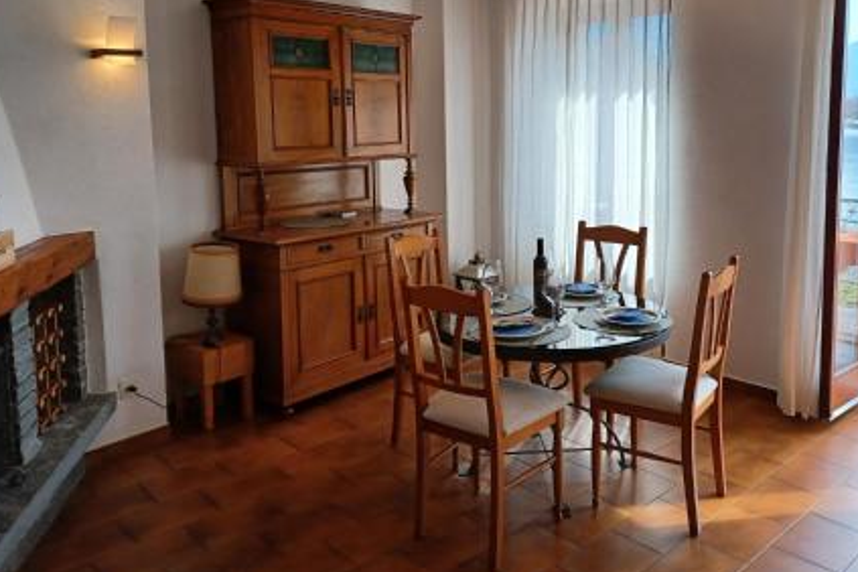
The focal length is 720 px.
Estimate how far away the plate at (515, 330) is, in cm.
253.7
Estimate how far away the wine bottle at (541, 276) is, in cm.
280.1
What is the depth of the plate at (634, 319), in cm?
264.6
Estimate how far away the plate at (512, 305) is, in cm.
283.6
